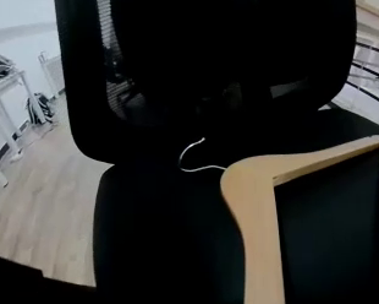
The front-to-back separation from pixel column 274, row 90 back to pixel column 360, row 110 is 83.5 centimetres.
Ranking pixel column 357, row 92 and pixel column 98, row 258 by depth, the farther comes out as pixel column 357, row 92.
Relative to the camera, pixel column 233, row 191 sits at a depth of 11.8 centimetres.
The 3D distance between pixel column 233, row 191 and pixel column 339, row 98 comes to 186.3 centimetres.
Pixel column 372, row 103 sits 109.5 centimetres from the camera.
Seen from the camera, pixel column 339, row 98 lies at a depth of 136.1 centimetres.
